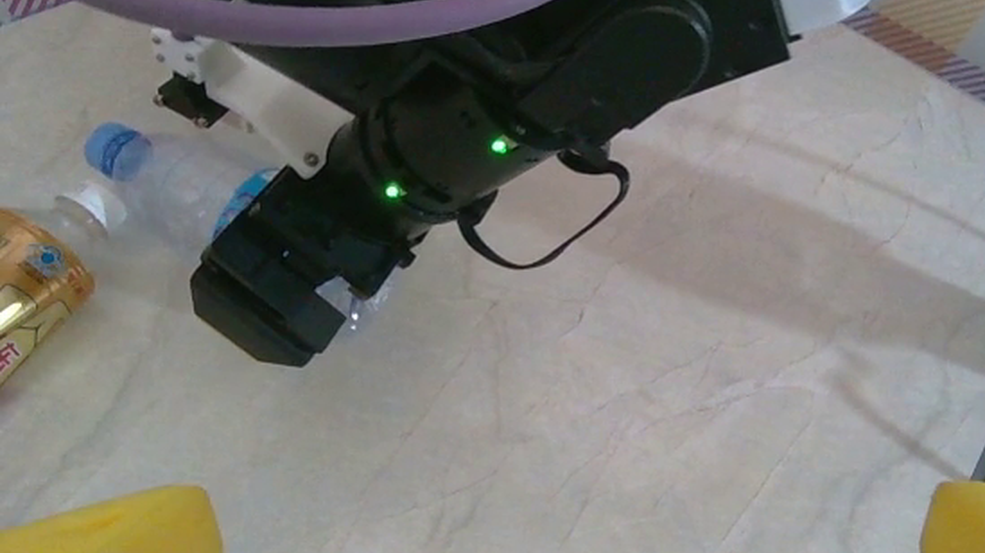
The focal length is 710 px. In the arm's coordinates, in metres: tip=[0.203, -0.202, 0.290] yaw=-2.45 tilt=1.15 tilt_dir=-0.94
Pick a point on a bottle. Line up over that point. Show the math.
Bottle: at (45, 245)
Going straight down, the gripper lands: below the picture
Gap right in the picture ≈ -0.234 m
Gap up in the picture ≈ 0.195 m
Picture right, in the arm's axes = (cos(yaw), sin(yaw)) = (cos(-2.45), sin(-2.45)) = (-0.770, -0.638)
Picture up, in the arm's axes = (-sin(yaw), cos(yaw)) = (0.638, -0.770)
Move = gap right · picture right + gap up · picture up = -0.234 · (-0.770, -0.638) + 0.195 · (0.638, -0.770) = (0.305, -0.001) m
Target = tip + move = (0.203, -0.202) + (0.305, -0.001) = (0.508, -0.203) m
Length of the move = √(0.305² + (-0.001)²) = 0.305 m
Lined up already (within 0.02 m)? 0.305 ≥ 0.02, so no
